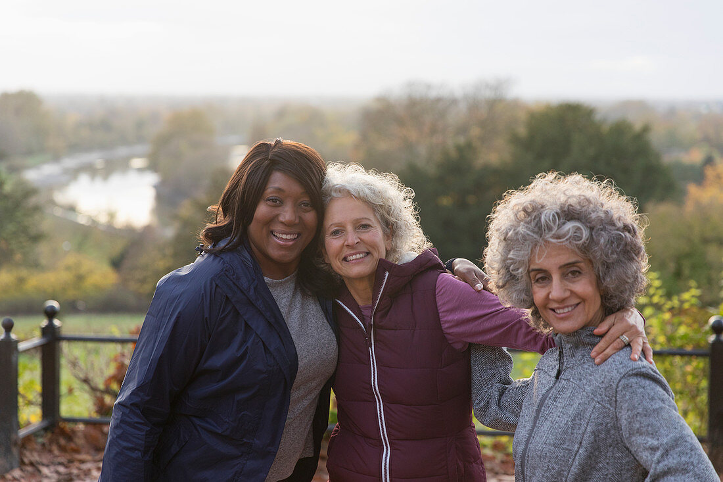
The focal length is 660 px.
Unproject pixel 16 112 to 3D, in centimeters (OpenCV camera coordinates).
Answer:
(-2128, -790, 4072)

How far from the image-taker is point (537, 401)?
1.79 m

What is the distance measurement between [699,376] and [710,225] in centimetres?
2042

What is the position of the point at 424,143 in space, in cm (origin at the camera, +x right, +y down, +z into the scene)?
(383, -594, 4034)

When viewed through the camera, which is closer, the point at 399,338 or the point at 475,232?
the point at 399,338

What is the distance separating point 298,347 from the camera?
90.6 inches

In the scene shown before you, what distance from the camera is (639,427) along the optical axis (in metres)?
1.54

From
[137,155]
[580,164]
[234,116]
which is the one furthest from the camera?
[234,116]

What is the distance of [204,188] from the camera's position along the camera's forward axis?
129 ft

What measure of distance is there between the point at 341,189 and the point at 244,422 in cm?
87

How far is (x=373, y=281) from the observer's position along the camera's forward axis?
2.39m

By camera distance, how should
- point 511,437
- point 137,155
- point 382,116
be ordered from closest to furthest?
1. point 511,437
2. point 382,116
3. point 137,155

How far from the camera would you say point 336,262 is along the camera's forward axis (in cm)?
238

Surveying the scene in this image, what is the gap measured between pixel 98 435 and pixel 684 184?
152 ft

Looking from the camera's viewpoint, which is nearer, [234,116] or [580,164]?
[580,164]

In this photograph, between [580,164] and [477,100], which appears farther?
[477,100]

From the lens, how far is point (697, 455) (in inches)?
57.9

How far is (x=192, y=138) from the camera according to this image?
5150 centimetres

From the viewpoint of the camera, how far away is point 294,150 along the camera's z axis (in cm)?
237

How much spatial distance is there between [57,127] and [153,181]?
8576 millimetres

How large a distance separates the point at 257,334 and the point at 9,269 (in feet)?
106

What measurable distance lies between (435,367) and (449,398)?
12cm

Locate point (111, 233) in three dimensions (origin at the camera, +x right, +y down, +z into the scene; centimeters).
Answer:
(-1443, -42, 3812)
